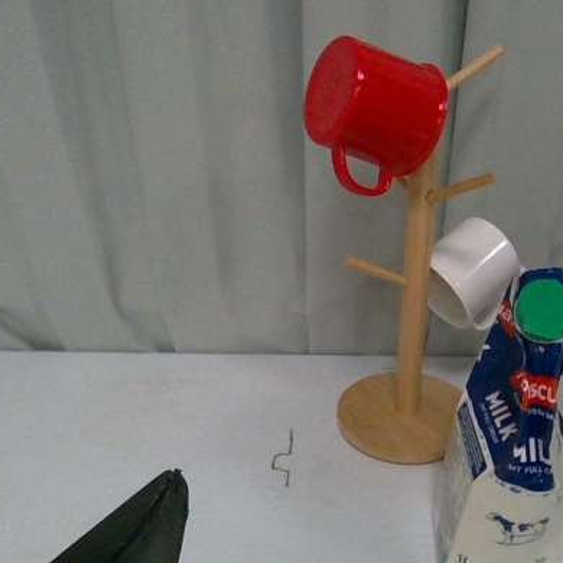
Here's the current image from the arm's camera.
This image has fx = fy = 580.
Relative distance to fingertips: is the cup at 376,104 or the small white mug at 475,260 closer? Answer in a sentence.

The cup is nearest.

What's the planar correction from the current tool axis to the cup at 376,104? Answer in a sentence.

To center the cup at 376,104 on the tool axis, the gripper moves 2 mm to the right and 28 mm up.

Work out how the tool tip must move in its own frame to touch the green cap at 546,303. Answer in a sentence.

Using the gripper's own axes, the move from the fingertips to the green cap at 546,303 is 86 mm to the right, 53 mm down and 186 mm forward.

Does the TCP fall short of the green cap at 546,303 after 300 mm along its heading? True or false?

false

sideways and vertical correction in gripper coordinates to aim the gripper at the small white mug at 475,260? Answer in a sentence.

Go 85 mm to the right and 95 mm down.

